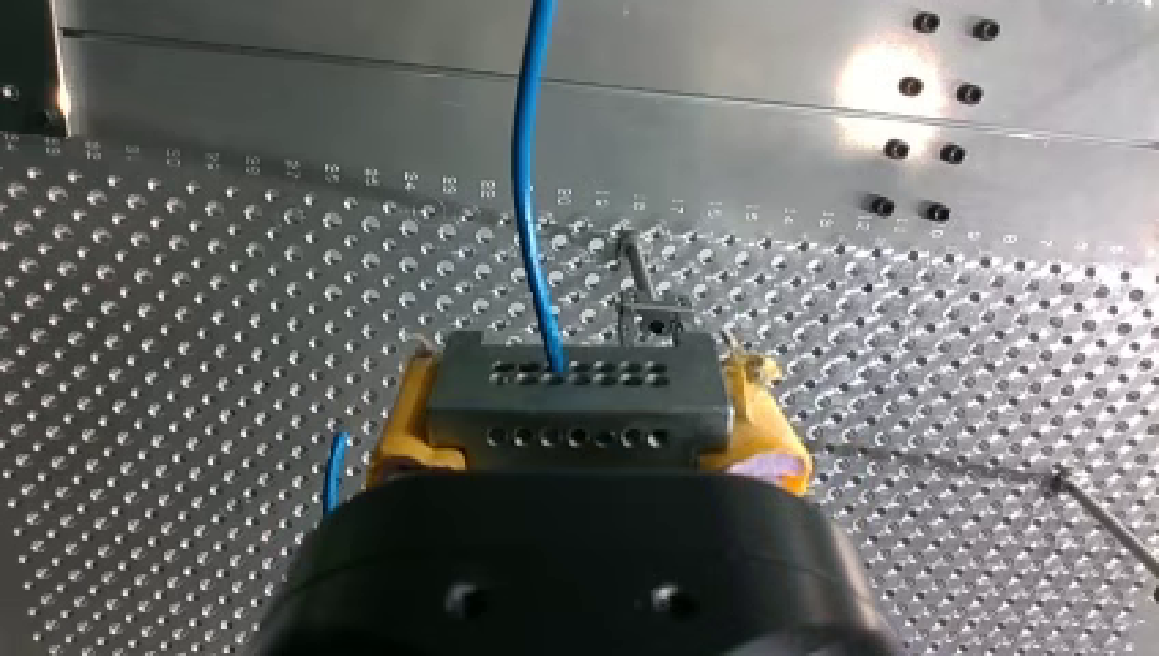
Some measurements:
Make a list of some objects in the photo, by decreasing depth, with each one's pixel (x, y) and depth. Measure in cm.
- thin metal rod: [1067, 485]; 49.4 cm
- thin metal rod: [630, 250]; 43.1 cm

